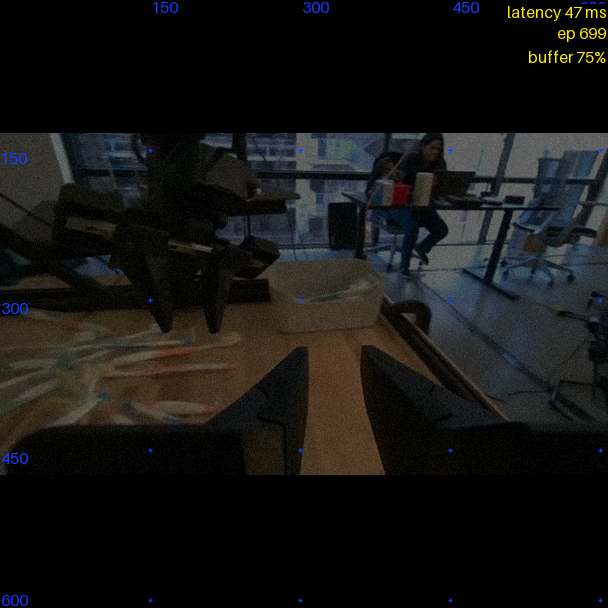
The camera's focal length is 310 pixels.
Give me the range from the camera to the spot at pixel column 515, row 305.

Close to 2.62 m.

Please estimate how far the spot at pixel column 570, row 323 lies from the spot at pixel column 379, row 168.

About 1.98 m apart.

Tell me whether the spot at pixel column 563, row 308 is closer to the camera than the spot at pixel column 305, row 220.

Yes.

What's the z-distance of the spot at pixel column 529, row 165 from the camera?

Approximately 3.58 m.

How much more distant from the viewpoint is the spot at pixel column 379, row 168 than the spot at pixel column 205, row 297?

Around 2.42 m deeper.

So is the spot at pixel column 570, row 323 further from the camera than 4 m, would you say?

No.

